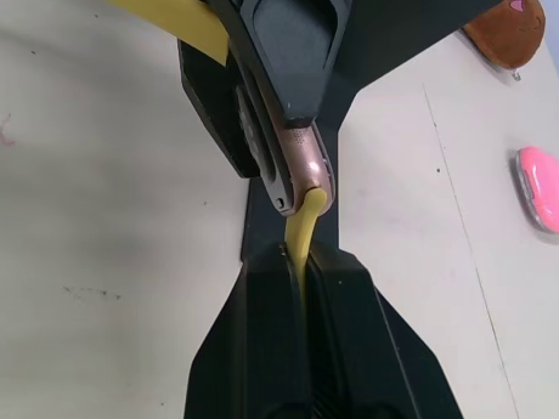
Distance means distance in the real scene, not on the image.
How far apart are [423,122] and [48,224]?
28.6 cm

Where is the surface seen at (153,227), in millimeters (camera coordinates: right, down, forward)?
(-47, 7, 176)

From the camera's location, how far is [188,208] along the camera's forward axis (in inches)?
7.49

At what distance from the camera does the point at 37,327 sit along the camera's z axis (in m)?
0.136

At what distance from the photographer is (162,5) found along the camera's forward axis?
3.60 inches

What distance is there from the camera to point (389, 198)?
11.60 inches

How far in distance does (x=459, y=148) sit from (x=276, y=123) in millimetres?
333

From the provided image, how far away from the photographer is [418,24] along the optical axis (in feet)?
0.781

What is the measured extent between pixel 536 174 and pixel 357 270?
1.318ft

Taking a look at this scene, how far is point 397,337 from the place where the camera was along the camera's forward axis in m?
0.070

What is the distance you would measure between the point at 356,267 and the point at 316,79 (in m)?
0.032

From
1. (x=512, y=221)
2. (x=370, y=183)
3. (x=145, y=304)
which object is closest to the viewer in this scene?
(x=145, y=304)

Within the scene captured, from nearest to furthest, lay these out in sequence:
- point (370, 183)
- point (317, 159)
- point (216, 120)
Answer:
point (317, 159) → point (216, 120) → point (370, 183)

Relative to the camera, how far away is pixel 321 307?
72 mm

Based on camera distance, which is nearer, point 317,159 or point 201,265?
point 317,159

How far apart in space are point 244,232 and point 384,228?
0.350 feet

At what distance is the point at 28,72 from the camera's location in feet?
0.536

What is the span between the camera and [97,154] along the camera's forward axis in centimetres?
17.0

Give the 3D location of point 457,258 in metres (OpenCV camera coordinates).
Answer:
(0.115, 0.032, 0.324)

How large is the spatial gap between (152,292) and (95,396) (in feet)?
0.127

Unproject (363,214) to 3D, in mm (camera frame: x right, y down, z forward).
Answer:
(46, 3, 272)

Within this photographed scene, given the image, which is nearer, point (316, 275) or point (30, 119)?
point (316, 275)

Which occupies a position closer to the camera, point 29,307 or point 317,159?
point 317,159
